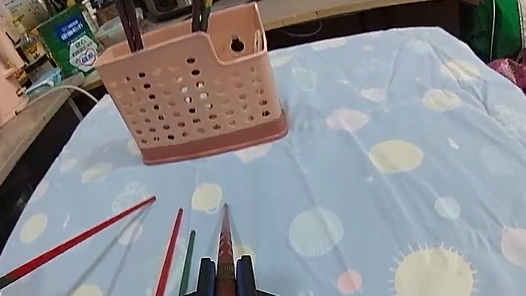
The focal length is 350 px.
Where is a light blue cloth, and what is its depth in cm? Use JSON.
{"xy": [419, 217], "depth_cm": 25.1}
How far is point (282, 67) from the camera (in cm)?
51.6
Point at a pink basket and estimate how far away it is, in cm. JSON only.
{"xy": [195, 94], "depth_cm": 36.1}
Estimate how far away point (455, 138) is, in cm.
29.5
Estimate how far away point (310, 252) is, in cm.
26.7
